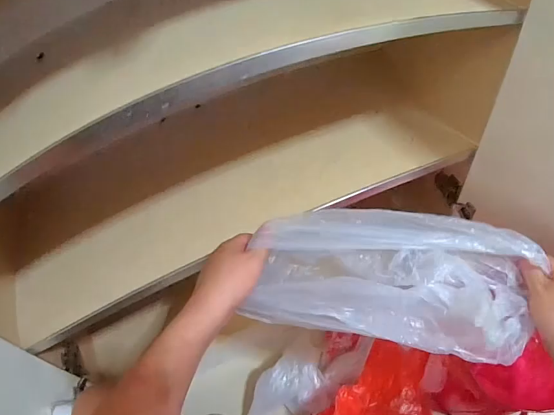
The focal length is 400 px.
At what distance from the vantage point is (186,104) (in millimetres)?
689

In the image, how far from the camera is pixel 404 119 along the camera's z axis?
0.609m

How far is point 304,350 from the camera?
70.3 centimetres

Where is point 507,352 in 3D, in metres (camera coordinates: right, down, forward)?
(0.237, 0.147, 0.342)

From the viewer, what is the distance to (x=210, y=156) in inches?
27.73

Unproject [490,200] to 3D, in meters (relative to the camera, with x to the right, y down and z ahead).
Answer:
(0.329, -0.020, 0.561)

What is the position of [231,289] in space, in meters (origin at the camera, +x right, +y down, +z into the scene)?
(-0.045, 0.078, 0.378)

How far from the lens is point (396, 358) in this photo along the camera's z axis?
551mm

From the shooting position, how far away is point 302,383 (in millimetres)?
629

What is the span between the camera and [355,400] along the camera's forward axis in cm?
52.4

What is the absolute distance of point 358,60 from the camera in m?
0.677

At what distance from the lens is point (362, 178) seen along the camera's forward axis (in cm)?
55.8
